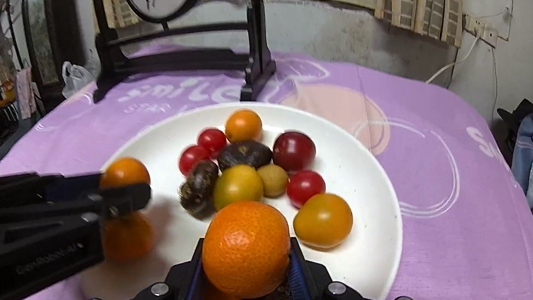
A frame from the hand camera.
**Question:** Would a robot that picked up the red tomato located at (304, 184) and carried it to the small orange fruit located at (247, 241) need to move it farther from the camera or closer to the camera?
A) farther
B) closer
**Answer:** B)

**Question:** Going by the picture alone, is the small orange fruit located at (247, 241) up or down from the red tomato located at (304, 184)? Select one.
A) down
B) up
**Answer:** A)

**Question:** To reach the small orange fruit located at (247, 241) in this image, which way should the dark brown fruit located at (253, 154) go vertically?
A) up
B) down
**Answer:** B)

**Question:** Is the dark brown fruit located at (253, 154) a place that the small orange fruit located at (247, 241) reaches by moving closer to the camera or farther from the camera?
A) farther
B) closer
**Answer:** A)

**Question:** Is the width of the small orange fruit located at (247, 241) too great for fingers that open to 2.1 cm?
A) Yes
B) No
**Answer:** A)

